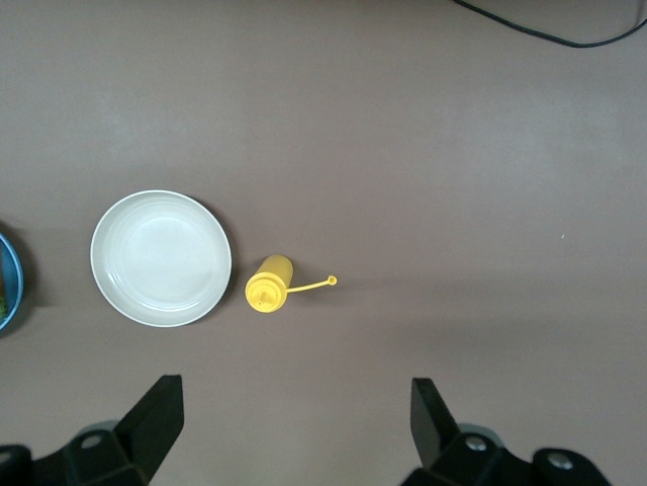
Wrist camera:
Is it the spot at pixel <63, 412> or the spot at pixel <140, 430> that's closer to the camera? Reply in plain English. The spot at pixel <140, 430> is nearer.
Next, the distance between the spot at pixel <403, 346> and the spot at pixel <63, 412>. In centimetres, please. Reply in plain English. I'd say 54.5 centimetres.
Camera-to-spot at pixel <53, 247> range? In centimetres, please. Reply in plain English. Somewhere near 57.2 centimetres.
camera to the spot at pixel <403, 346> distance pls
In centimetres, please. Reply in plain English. 61.2 centimetres, roughly.
